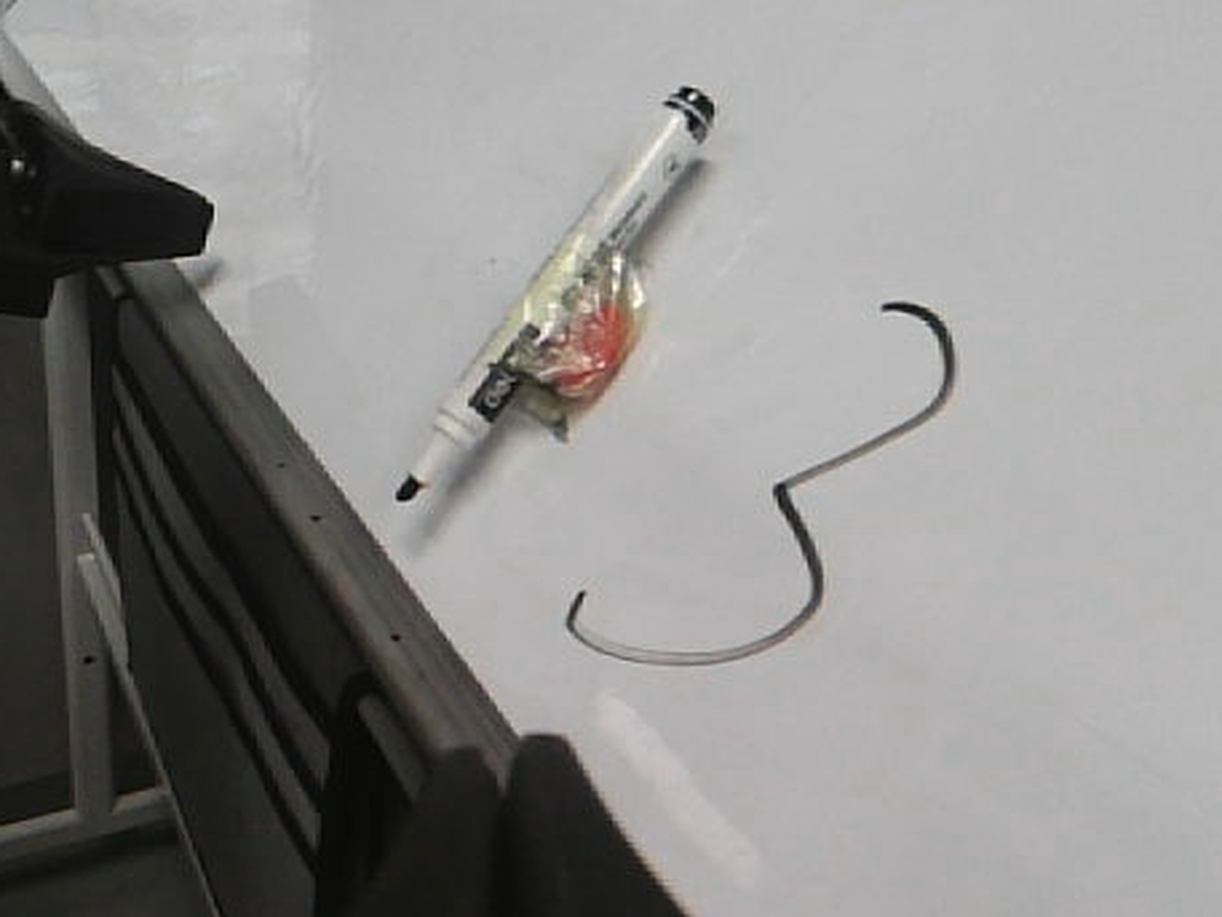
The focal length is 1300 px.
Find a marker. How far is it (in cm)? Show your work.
Location: (637, 185)
Edge pixels: (401, 501), (704, 97)
Apparent size = sqrt((704 - 401)^2 + (501 - 97)^2) = 505 px
Actual size ≈ 13.7 cm
Distance = focal length * actual size / apparent size = 1300 * 13.7 / 505 = 35.3 cm
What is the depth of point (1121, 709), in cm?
23.5
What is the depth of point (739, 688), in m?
0.284
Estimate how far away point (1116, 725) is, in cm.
23.4
